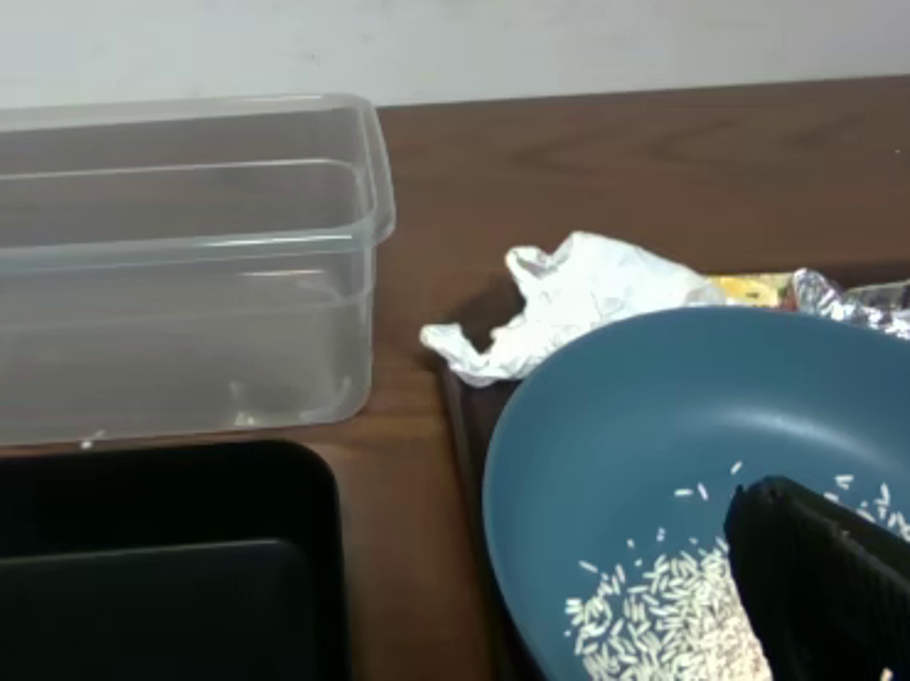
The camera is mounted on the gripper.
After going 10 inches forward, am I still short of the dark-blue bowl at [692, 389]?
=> no
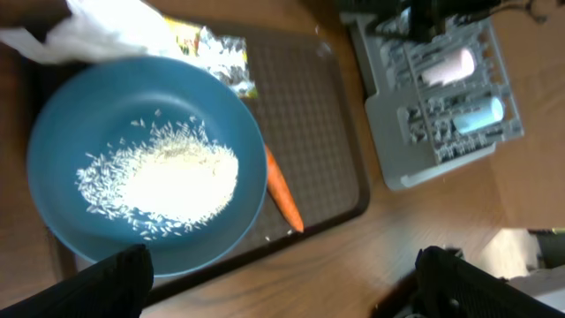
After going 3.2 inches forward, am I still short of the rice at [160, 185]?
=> yes
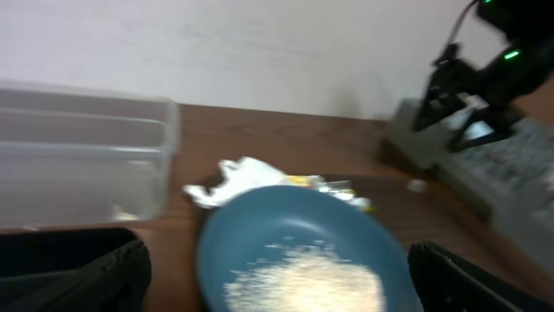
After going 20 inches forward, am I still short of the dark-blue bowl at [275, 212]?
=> no
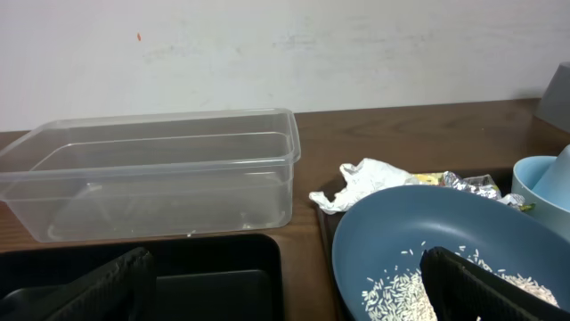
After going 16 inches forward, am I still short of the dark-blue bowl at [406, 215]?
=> no
